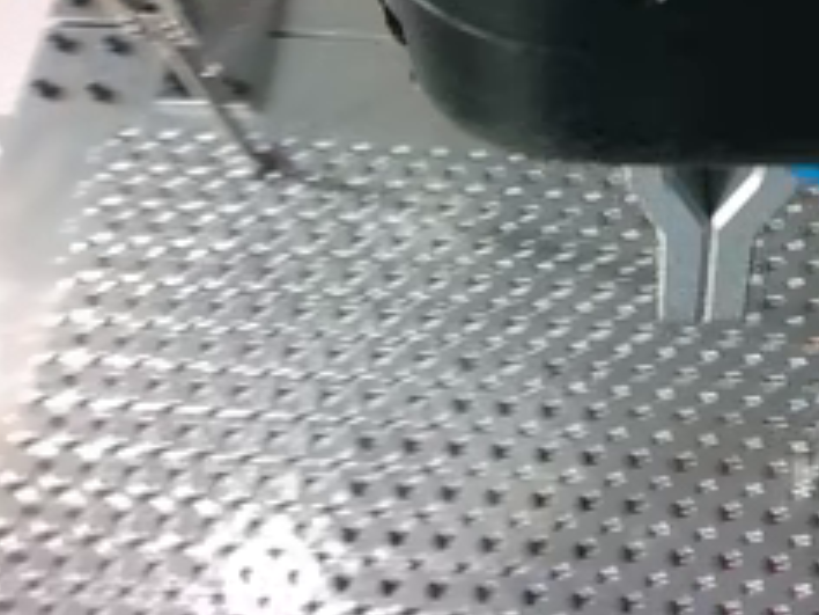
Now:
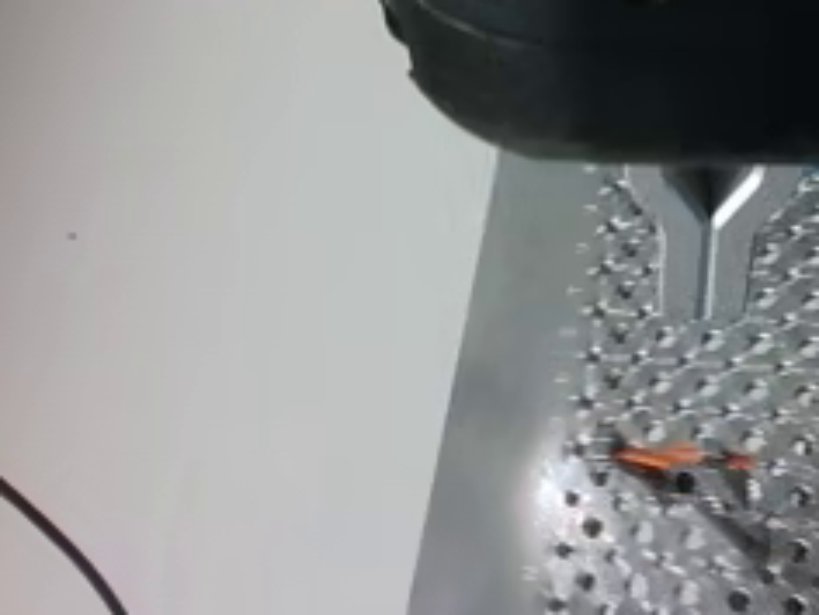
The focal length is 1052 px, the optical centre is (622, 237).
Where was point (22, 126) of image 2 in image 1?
out of view
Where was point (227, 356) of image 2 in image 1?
out of view
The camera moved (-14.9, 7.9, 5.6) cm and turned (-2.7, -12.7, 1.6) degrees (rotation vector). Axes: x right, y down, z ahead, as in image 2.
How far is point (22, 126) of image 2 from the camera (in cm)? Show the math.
Match in image 1: out of view, so can't triangulate
Depth ≈ 151.7 cm
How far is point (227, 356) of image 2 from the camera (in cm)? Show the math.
Match in image 1: out of view, so can't triangulate
Depth ≈ 129.6 cm
